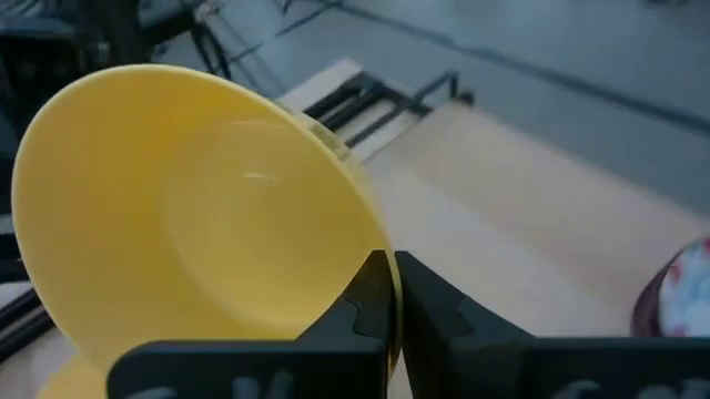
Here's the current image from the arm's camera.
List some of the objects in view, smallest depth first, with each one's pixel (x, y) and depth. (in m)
1. red and white object: [685, 290], 0.166 m
2. black metal rack: [23, 320], 0.487 m

